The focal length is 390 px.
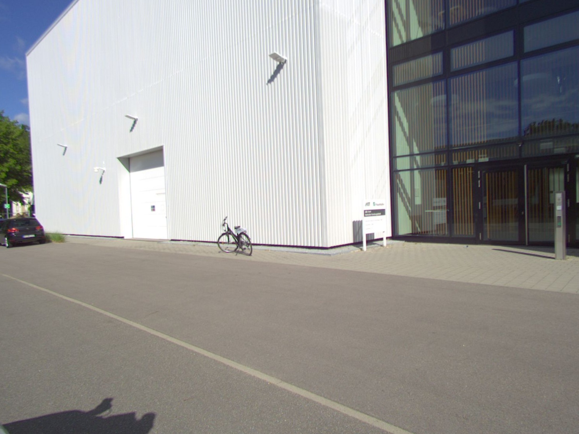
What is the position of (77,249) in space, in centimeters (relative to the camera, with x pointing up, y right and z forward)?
(-143, -968, 1799)

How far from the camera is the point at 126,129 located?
20480mm

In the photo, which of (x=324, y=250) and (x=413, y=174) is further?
(x=413, y=174)

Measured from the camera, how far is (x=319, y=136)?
11.8 m

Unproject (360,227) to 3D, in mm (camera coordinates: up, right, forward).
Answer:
(-336, 2336, 12956)

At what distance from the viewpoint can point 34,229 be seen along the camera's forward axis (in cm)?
2076

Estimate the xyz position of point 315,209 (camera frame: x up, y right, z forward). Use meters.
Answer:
(0.22, 0.78, 11.99)

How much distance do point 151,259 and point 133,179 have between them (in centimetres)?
1057

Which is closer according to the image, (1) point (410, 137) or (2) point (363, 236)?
(2) point (363, 236)

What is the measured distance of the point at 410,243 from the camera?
13504 mm

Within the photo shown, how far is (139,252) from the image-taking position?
1479cm

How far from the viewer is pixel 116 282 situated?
9006mm

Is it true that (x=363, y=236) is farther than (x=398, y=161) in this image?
No

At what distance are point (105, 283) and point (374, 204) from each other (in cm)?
766

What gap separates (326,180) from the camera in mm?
11640

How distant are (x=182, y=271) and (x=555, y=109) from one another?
10926 mm

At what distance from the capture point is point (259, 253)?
40.5 ft

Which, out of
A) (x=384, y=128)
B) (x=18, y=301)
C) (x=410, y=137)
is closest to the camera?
(x=18, y=301)

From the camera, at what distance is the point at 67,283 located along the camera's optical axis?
30.3 ft

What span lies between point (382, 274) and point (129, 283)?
216 inches

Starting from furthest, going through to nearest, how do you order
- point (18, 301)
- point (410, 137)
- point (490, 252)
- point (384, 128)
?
1. point (410, 137)
2. point (384, 128)
3. point (490, 252)
4. point (18, 301)

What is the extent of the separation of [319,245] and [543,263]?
5711mm

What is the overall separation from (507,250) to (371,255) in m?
3.62
